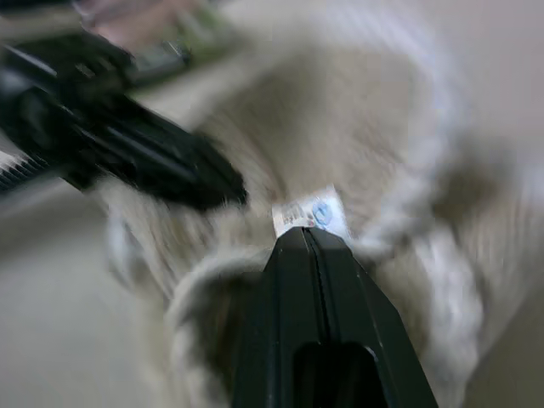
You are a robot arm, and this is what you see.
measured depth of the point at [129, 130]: 12.3 centimetres
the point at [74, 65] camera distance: 12.5 centimetres
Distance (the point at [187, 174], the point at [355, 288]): 7.3 centimetres
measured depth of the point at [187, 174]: 11.8 centimetres
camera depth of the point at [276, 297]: 6.5 centimetres
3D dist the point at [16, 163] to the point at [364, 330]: 14.0 centimetres
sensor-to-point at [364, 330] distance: 6.0 centimetres
